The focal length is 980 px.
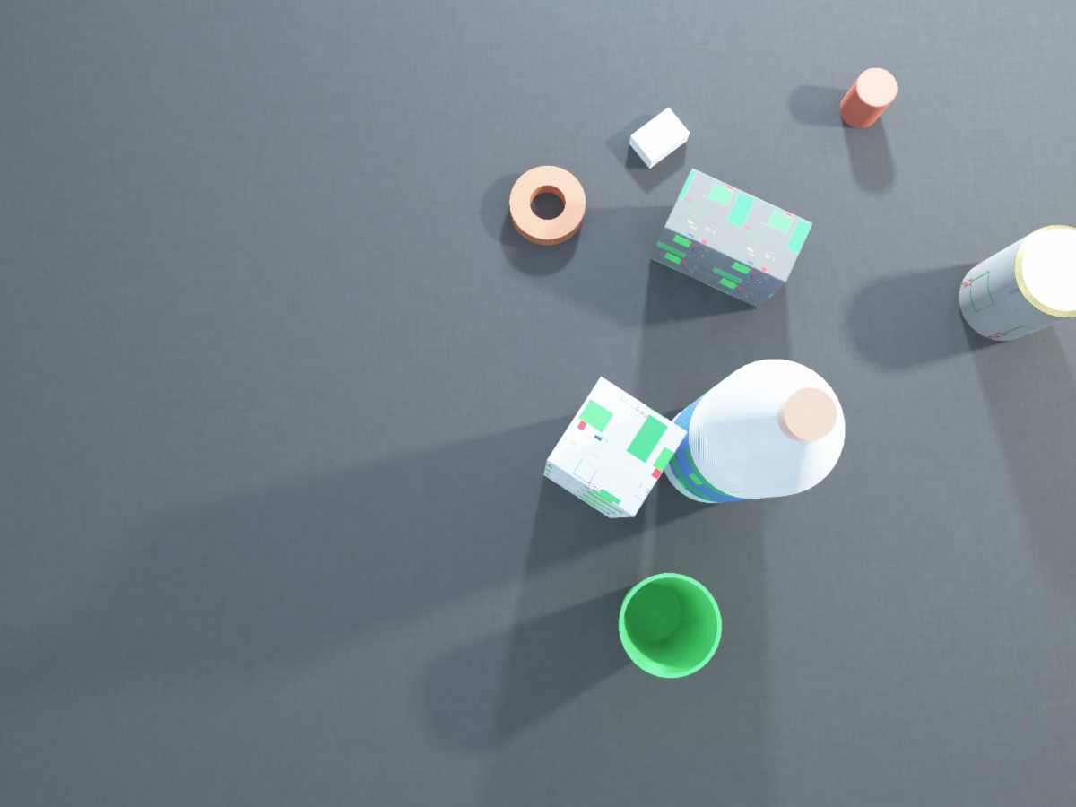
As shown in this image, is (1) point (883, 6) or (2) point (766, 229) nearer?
(2) point (766, 229)

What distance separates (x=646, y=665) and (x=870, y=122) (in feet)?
1.71

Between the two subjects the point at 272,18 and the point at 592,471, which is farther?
the point at 272,18

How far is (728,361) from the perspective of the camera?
86.7 centimetres

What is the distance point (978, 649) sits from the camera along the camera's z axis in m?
0.84

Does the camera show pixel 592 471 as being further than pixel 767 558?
No

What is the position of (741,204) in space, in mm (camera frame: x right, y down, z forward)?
(163, -160, 786)

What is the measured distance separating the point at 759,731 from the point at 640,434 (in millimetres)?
335

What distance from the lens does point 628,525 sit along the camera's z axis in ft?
2.79

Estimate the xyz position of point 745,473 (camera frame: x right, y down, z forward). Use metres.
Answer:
(0.130, 0.044, 0.611)

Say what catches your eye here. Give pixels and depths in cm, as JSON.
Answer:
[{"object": "cylinder", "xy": [868, 98], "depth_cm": 84.7}, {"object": "can", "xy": [1023, 286], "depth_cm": 76.5}]

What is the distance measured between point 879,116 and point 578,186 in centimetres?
27.9

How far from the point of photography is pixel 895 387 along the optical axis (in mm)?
865

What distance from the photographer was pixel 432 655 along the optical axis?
32.87 inches

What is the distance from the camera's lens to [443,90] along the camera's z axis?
896mm

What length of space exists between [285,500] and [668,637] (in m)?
0.35

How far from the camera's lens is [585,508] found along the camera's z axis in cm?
85.0

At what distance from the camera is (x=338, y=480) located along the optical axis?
85.2 centimetres
